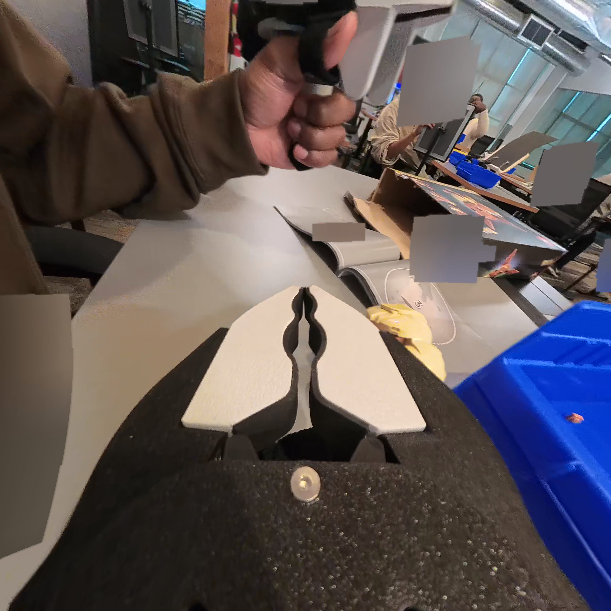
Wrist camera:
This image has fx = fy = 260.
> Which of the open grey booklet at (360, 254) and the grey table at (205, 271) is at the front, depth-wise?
the grey table
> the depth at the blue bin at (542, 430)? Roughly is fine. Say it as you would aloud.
one hundred forty-seven millimetres
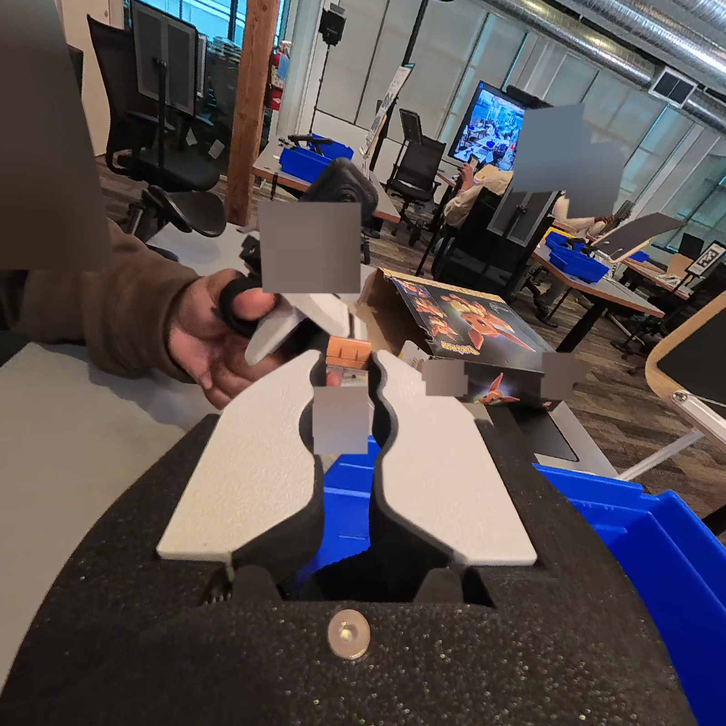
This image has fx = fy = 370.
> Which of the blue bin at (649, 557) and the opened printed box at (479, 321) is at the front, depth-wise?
the blue bin
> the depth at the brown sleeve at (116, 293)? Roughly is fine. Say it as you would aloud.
three hundred two millimetres
